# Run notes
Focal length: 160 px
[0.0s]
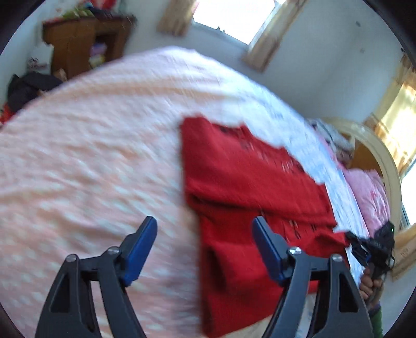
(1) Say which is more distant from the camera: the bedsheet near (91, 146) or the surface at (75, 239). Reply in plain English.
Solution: Depth comparison of the bedsheet near (91, 146) and the surface at (75, 239): the farther is the bedsheet near (91, 146).
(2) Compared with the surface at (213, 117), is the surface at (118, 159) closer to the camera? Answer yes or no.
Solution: yes
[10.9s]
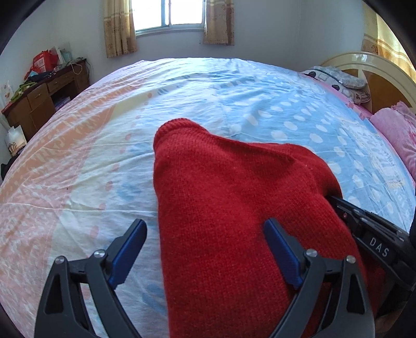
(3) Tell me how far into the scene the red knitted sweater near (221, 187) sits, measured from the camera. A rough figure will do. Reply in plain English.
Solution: The red knitted sweater near (221, 187) lies at roughly 12 centimeters from the camera.
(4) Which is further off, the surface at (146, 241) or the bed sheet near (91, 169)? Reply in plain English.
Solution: From the camera's viewpoint, the farther of the surface at (146, 241) and the bed sheet near (91, 169) is the bed sheet near (91, 169).
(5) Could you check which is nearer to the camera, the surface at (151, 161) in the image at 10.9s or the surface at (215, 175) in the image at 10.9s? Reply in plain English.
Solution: Of the two, the surface at (151, 161) in the image at 10.9s and the surface at (215, 175) in the image at 10.9s, the one nearest the camera is the surface at (215, 175) in the image at 10.9s.
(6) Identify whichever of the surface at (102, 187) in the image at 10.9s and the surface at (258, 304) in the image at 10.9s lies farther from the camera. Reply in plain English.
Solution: Measured from the camera, the farther of the surface at (102, 187) in the image at 10.9s and the surface at (258, 304) in the image at 10.9s is the surface at (102, 187) in the image at 10.9s.
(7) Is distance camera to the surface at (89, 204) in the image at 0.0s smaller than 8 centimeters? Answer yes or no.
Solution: no
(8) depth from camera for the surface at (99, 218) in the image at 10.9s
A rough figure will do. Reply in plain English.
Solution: The surface at (99, 218) in the image at 10.9s sits 13 centimeters from the camera.
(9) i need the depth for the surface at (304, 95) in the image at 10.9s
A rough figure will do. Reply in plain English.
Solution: In camera coordinates, the surface at (304, 95) in the image at 10.9s has a depth of 43 centimeters.
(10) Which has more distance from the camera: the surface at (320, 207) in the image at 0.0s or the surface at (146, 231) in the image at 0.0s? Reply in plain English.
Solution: Checking the surface at (146, 231) in the image at 0.0s against the surface at (320, 207) in the image at 0.0s, the farther from the camera turns out to be the surface at (320, 207) in the image at 0.0s.
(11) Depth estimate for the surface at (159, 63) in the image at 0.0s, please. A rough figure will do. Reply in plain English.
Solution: In camera coordinates, the surface at (159, 63) in the image at 0.0s has a depth of 45 centimeters.
